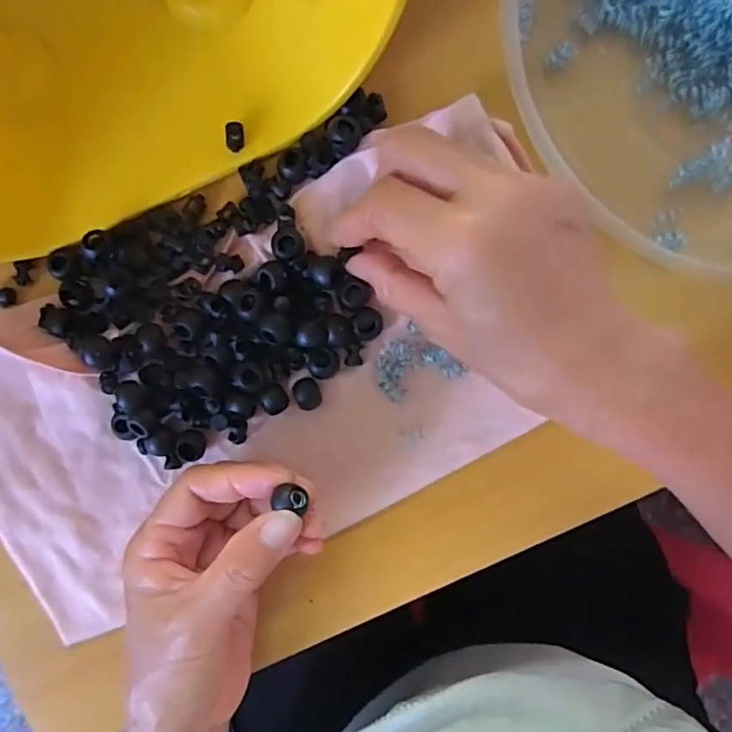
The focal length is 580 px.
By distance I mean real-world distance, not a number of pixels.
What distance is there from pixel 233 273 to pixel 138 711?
20.0 cm

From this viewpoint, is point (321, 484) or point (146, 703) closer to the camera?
point (146, 703)

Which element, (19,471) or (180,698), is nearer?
(180,698)

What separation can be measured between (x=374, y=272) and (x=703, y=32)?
18.5 cm

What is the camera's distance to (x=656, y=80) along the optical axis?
30.0 cm

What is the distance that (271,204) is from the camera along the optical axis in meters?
0.29

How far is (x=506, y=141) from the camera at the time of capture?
28.6 centimetres

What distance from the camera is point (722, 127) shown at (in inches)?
11.81

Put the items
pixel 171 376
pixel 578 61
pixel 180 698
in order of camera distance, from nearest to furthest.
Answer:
pixel 180 698, pixel 171 376, pixel 578 61

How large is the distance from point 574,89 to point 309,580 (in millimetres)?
273

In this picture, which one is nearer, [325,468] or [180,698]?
[180,698]

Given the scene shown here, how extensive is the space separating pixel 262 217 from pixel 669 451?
19.8 centimetres

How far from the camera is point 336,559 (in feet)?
0.93

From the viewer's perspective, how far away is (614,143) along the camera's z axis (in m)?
0.30

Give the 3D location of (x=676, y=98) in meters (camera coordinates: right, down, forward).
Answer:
(0.143, -0.122, 0.299)

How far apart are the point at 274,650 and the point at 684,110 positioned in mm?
328

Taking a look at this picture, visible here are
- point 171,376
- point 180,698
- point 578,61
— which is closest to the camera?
point 180,698

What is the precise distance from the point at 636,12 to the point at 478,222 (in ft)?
0.55

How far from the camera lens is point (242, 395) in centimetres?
26.9

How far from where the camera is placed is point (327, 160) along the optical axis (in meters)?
0.28

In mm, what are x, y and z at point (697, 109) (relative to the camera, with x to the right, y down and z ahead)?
(153, -118, 300)

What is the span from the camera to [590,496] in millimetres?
286

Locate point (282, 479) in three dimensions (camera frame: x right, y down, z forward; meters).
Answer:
(-0.037, 0.049, 0.233)
